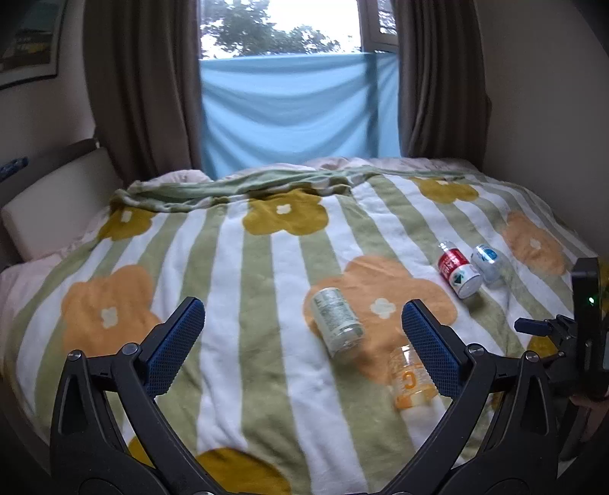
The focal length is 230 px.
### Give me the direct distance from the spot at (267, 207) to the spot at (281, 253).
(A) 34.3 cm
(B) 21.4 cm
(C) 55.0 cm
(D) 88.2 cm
B

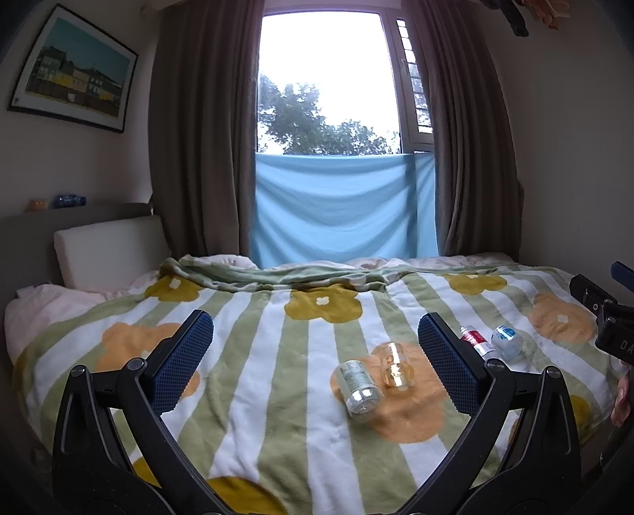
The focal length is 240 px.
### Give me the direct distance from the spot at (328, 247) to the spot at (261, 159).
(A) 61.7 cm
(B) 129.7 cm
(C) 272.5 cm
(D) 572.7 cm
A

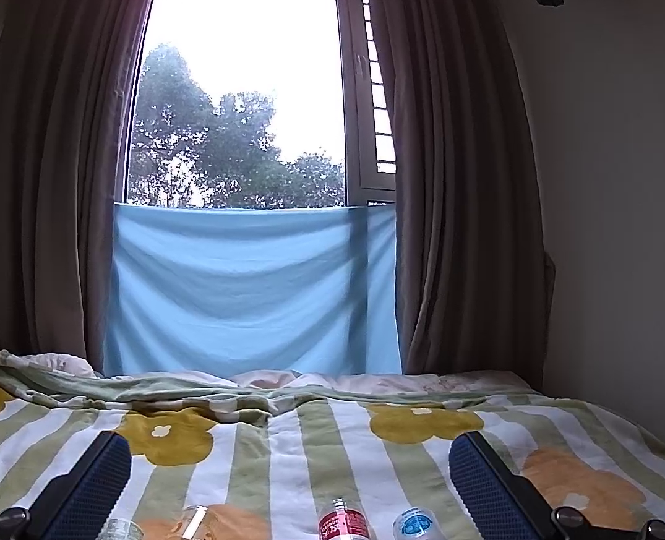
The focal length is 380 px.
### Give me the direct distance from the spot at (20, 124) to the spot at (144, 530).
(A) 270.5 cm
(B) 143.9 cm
B

